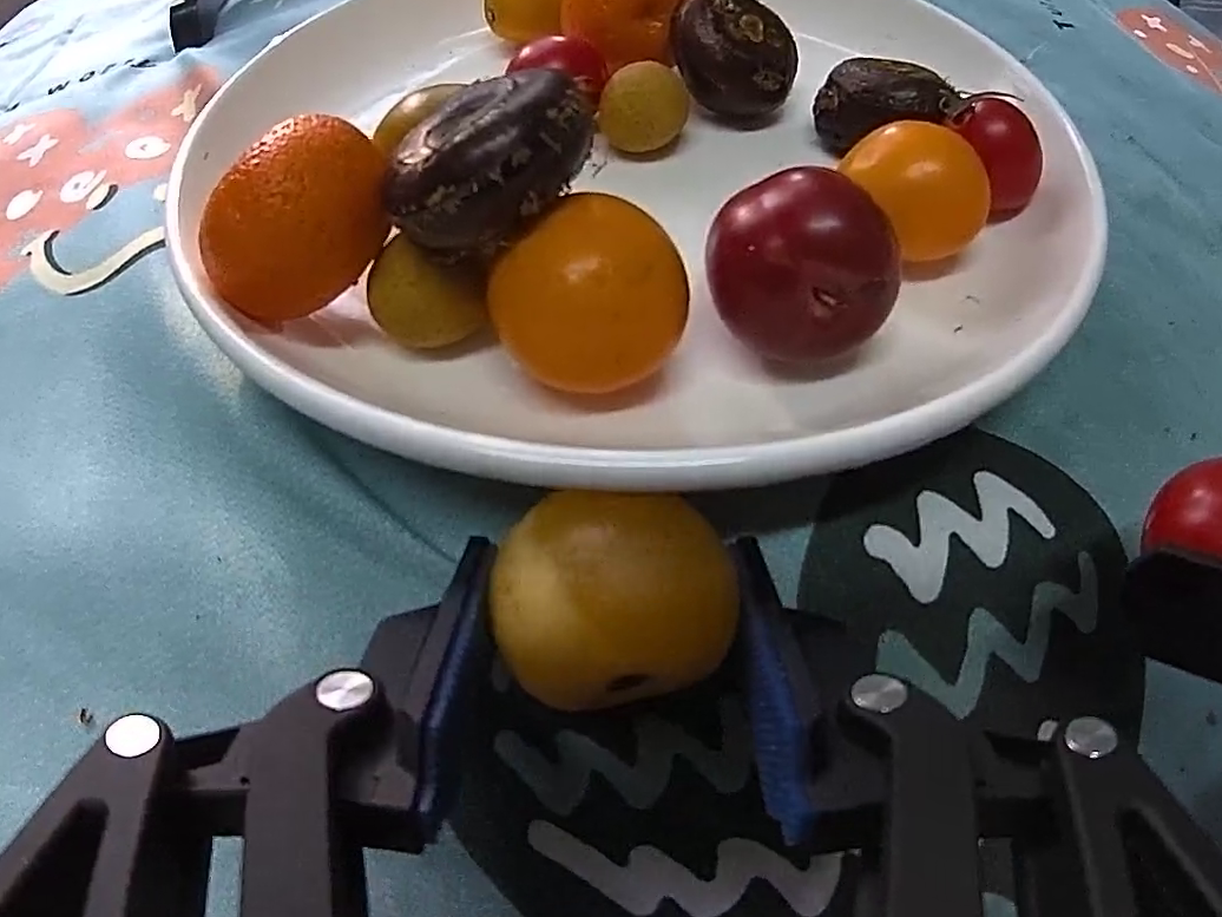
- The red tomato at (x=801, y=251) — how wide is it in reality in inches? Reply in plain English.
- Just about 1.5 inches.
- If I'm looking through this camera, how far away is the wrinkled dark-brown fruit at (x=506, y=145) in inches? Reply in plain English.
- 4.6 inches from the camera.
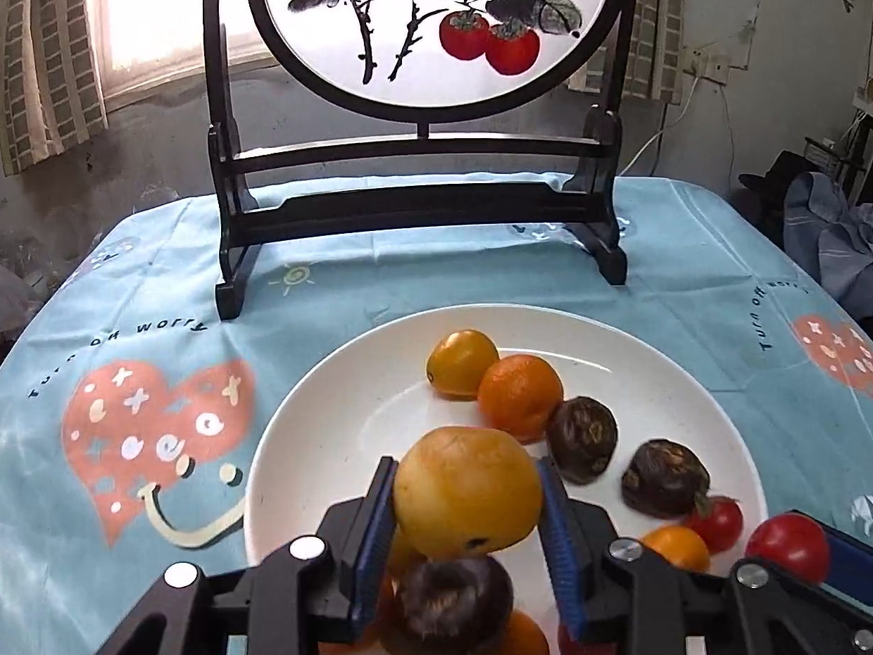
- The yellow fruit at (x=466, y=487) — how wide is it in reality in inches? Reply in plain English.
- Just about 1.4 inches.
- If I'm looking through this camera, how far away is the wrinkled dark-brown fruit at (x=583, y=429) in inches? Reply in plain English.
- 8.0 inches from the camera.
